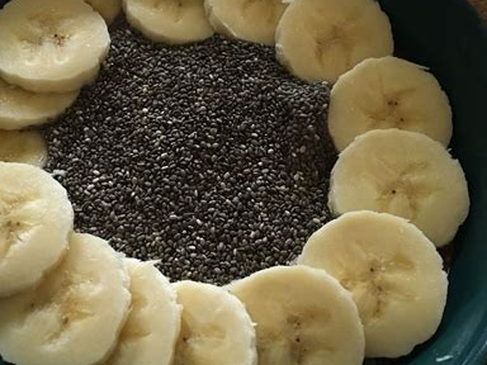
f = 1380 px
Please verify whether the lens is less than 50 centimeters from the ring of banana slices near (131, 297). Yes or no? yes
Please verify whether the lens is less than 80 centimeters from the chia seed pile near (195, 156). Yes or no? yes
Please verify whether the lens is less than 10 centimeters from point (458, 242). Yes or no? no
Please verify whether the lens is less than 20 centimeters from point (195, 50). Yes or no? no
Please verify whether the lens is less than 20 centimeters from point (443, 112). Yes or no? no
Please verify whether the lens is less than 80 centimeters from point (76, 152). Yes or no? yes
